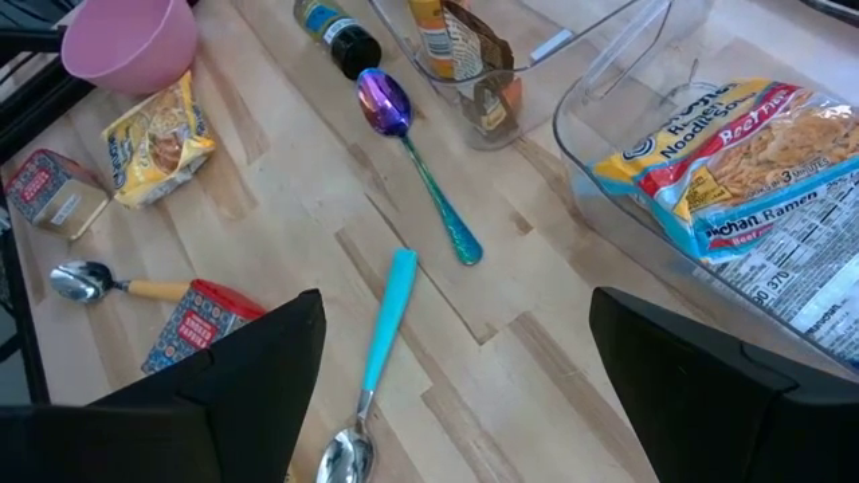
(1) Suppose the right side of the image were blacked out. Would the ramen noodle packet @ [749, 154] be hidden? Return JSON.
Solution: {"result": "yes"}
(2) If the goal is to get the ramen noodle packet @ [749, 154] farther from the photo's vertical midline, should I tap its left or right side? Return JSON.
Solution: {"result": "left"}
